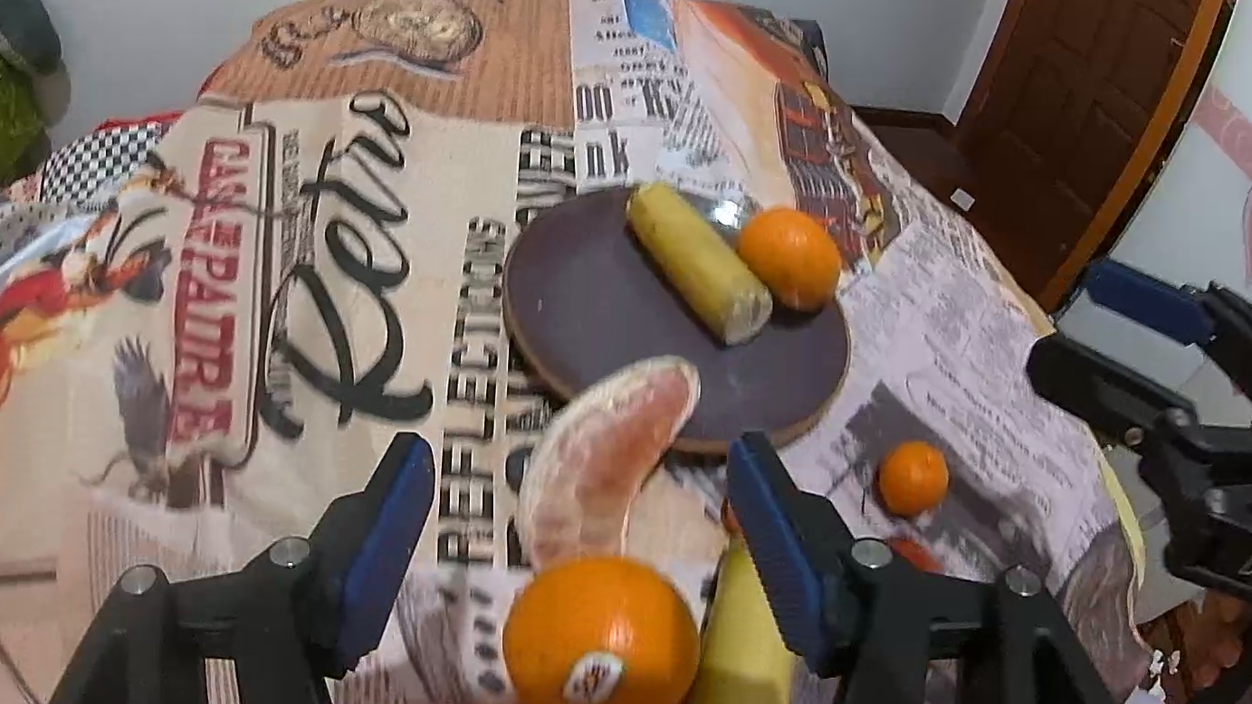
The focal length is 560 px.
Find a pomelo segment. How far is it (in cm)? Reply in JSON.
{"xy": [599, 449], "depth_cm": 20.7}
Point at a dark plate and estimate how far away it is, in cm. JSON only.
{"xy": [584, 298], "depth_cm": 30.2}
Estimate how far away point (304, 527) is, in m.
0.200
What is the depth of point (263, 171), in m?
0.344
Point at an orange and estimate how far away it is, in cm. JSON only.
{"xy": [599, 636], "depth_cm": 13.9}
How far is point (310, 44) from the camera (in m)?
0.420
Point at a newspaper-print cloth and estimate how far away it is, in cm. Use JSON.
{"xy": [288, 293], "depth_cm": 26.7}
